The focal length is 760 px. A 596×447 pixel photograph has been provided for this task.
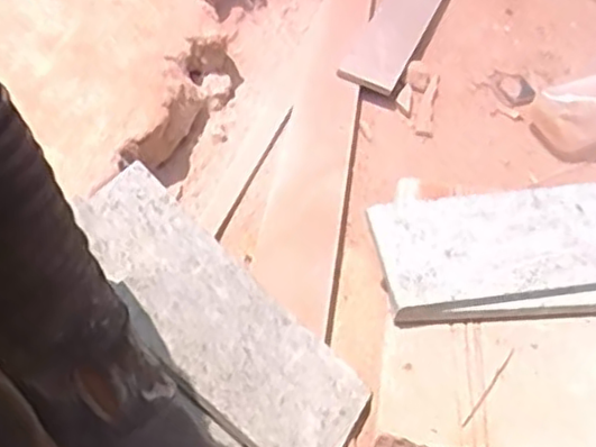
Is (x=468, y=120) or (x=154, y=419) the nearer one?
(x=154, y=419)

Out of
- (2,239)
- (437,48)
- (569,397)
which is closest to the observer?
(2,239)

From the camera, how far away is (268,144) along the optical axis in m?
0.75

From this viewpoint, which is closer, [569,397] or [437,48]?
[569,397]

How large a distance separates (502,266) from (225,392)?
0.22 meters

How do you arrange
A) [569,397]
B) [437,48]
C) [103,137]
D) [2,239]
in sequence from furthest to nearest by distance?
[437,48]
[103,137]
[569,397]
[2,239]

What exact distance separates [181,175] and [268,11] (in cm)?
27.1

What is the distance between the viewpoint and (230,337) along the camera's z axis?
0.54 m

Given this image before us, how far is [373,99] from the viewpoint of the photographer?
31.31 inches

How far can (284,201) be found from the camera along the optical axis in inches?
27.59

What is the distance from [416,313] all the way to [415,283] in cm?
2.2

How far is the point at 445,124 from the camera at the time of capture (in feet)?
2.63

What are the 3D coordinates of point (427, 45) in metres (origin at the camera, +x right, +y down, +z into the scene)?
(0.147, -0.203, 0.859)

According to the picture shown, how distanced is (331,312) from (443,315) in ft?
0.44

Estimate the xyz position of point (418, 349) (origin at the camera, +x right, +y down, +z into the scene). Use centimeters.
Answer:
(8.7, 9.2, 54.7)

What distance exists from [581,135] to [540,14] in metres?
0.24

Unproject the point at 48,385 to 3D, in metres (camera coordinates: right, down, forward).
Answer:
(-0.122, 0.079, 0.374)

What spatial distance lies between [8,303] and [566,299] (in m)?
0.38

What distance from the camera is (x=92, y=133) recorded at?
2.158ft

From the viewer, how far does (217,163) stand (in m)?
0.73

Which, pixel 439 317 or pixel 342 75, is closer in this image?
pixel 439 317

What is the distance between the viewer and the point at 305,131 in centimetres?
75.4

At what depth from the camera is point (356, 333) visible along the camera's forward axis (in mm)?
639
